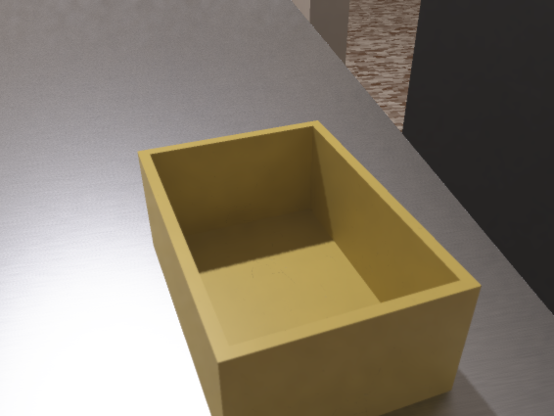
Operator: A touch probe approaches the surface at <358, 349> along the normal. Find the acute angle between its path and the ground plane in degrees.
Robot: 0
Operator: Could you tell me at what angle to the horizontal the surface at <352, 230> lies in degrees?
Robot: 90
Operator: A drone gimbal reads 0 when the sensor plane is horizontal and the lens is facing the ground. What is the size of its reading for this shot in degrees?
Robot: 56
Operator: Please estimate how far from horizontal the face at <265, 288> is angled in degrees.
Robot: 0
